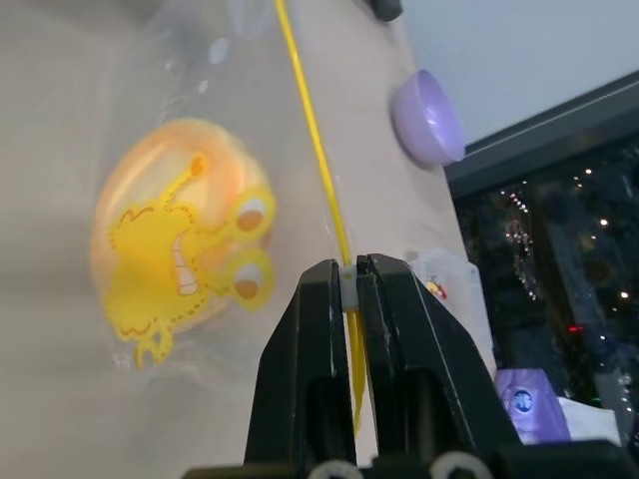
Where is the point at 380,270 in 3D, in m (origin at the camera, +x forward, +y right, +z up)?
(0.082, 0.013, -0.007)

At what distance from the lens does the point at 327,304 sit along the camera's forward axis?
0.242 ft

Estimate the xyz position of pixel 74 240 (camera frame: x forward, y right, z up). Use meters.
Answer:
(0.178, -0.111, -0.001)

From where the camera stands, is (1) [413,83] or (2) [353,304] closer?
(2) [353,304]

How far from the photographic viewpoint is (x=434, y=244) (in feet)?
1.74

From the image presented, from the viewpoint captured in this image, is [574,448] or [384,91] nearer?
[574,448]

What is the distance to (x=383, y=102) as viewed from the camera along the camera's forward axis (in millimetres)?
531

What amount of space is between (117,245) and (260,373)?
0.469 feet

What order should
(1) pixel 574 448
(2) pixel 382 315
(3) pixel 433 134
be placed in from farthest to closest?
(3) pixel 433 134 → (2) pixel 382 315 → (1) pixel 574 448

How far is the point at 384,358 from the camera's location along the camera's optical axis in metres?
0.06

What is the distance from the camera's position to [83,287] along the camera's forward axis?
0.17 meters

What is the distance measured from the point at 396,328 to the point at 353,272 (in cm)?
2.6

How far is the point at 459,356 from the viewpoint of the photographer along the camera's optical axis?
0.06 metres

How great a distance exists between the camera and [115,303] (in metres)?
0.18

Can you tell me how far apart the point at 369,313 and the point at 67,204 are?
0.17 m

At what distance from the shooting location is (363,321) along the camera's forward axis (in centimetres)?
7.1

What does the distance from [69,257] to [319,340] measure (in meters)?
0.16

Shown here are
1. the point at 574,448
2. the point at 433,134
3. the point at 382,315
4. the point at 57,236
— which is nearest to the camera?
the point at 574,448

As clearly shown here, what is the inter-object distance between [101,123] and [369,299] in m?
0.19

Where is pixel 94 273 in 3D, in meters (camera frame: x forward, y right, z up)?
(0.178, -0.102, -0.016)

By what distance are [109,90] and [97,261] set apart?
0.10 m

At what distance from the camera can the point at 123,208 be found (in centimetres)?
18.3

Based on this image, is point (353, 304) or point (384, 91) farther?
point (384, 91)
